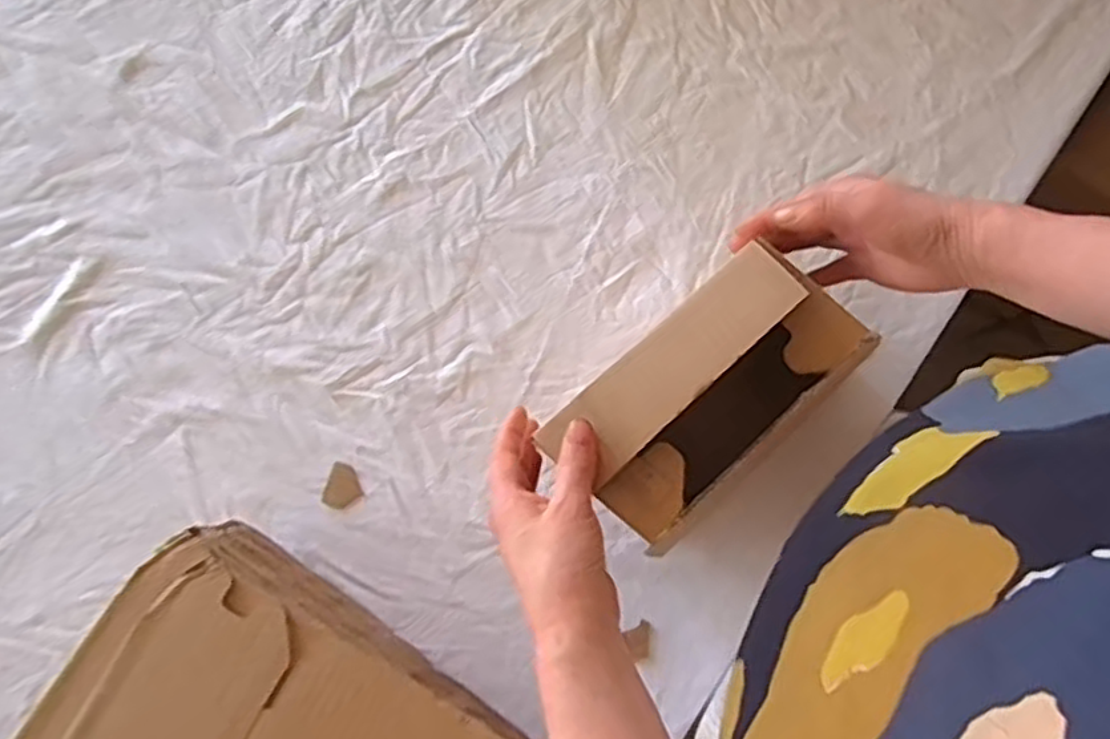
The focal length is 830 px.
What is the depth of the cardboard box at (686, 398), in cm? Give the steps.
Edges: (600, 502), (824, 289)
Actual size ≈ 21.2 cm
Size in pixels = √((824 - 600)² + (502 - 289)²) = 309 px
Distance from the camera = focal length · actual size / size in pixels = 830 · 21.2 / 309 = 56.9 cm
